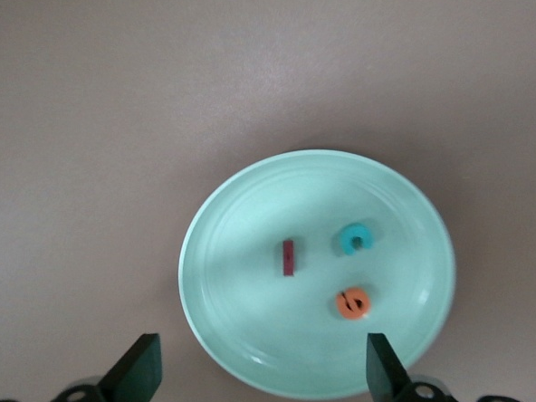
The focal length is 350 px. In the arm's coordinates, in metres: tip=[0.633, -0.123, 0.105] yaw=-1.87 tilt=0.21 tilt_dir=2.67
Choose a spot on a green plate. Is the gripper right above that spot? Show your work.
Green plate: pixel (221, 331)
Spot straight below the gripper: (278, 252)
Offset right in the image ≈ -0.044 m
Offset up in the image ≈ -0.060 m
Image right, in the arm's axes = (cos(yaw), sin(yaw)) = (cos(-1.87), sin(-1.87)) = (-0.295, -0.956)
Image up, in the arm's axes = (-sin(yaw), cos(yaw)) = (0.956, -0.295)
Move = offset right × image right + offset up × image up = -0.044 × (-0.295, -0.956) + (-0.060) × (0.956, -0.295) = (-0.044, 0.060) m
Goal = tip + move = (0.633, -0.123) + (-0.044, 0.060) = (0.589, -0.063) m
Length of the move = √((-0.044)² + 0.060²) = 0.074 m
Lined up (within 0.02 m)? 0.074 ≥ 0.02, so no
